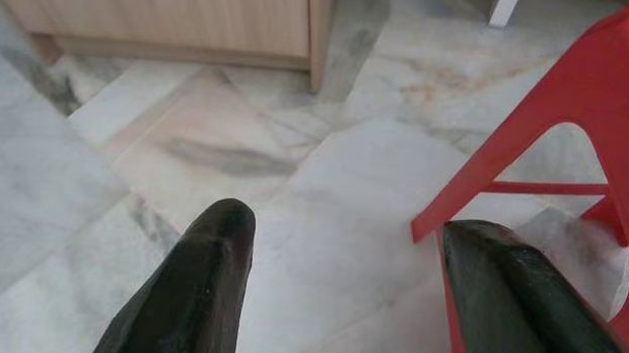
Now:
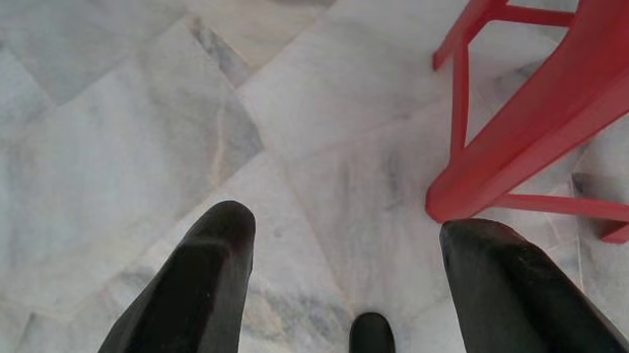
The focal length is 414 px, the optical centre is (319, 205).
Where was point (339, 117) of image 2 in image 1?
[311, 311]
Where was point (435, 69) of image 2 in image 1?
[416, 241]
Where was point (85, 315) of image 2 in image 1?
out of view
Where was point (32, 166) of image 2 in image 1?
out of view
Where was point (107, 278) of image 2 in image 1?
out of view
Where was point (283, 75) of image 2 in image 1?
hidden
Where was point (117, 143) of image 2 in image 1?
out of view
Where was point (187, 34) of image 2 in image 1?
[127, 219]
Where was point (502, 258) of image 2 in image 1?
on the gripper
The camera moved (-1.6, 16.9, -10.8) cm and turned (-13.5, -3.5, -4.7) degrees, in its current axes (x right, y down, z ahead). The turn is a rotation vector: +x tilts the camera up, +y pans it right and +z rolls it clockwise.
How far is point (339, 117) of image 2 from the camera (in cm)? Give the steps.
Match in image 1: (311, 311)
Lens distortion: small
Corrected for the turn = (311, 311) rotated by (13.5, 3.5, 4.7) degrees = (332, 211)
Disparity in y = 211 − 117 = 94 px
Pixels from centre = 211 − 205 = 6 px
Depth = (focal length × move down − pixels from centre × move ahead) ÷ disparity = (414 × 16.9 − 6 × (-10.8)) ÷ 94 = (6996.6 − (-64.8)) ÷ 94 = 7061.4 ÷ 94 = 75.1 cm
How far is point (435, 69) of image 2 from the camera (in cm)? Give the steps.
Match in image 1: (416, 241)
Lens distortion: small
Corrected for the turn = (416, 241) rotated by (13.5, 3.5, 4.7) degrees = (444, 152)
Disparity in y = 152 − 69 = 83 px
Pixels from centre = 152 − 205 = -53 px
Depth = (focal length × move down − pixels from centre × move ahead) ÷ disparity = (414 × 16.9 − (-53) × (-10.8)) ÷ 83 = (6996.6 − 572.4) ÷ 83 = 6424.2 ÷ 83 = 77.4 cm
